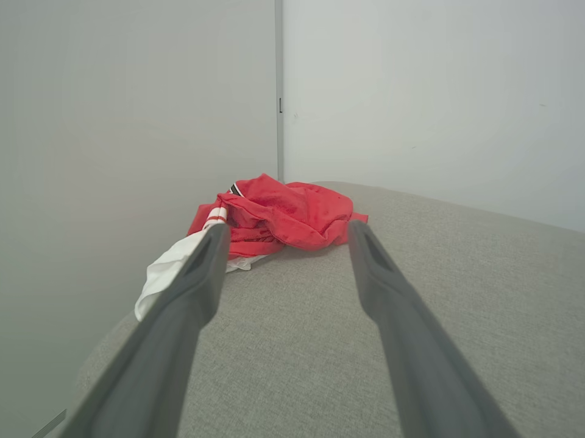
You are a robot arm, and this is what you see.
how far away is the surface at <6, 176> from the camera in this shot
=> The camera is 37.0 cm from the surface at <6, 176>.
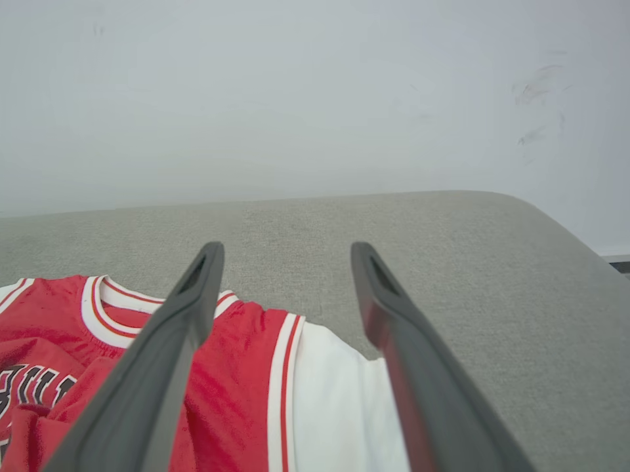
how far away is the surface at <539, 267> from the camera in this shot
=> The camera is 34.7 cm from the surface at <539, 267>.
